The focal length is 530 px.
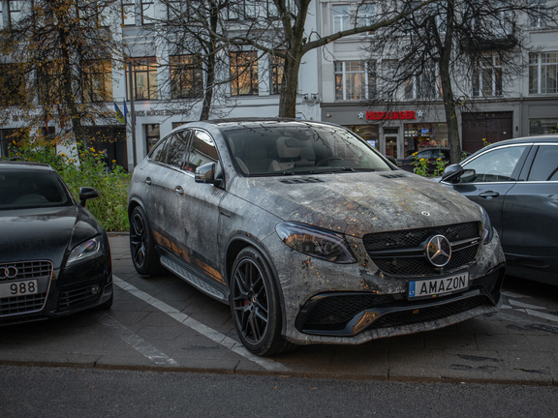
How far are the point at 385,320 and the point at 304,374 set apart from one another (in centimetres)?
67

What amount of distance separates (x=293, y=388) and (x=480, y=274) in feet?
5.13

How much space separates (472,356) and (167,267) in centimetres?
315

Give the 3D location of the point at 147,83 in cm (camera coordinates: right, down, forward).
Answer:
(-836, -799, 3386)

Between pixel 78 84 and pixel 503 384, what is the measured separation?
21.7m

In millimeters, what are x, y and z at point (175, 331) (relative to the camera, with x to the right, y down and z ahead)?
(-890, 1058, 4581)

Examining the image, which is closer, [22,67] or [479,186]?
[479,186]

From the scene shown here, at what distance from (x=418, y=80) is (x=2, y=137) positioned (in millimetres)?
28390

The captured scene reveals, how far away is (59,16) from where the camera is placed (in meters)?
19.9

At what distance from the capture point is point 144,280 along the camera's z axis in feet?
21.0

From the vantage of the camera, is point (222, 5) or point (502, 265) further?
point (222, 5)

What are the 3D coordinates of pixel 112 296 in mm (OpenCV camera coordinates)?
(-1622, 856, 5198)

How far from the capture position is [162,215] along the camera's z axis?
5.66 meters

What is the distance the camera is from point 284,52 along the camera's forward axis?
11312 mm

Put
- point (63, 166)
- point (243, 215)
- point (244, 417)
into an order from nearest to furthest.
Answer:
point (244, 417)
point (243, 215)
point (63, 166)

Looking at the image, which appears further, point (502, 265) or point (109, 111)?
point (109, 111)

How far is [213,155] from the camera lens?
4.85 m

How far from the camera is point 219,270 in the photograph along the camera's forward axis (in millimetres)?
4437

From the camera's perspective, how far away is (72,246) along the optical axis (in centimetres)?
456

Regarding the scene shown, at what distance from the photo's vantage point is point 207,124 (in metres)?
5.32

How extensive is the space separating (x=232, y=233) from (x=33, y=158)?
9112mm

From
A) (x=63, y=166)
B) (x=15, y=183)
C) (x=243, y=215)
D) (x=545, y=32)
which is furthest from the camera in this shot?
(x=545, y=32)

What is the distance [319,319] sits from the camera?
348 cm
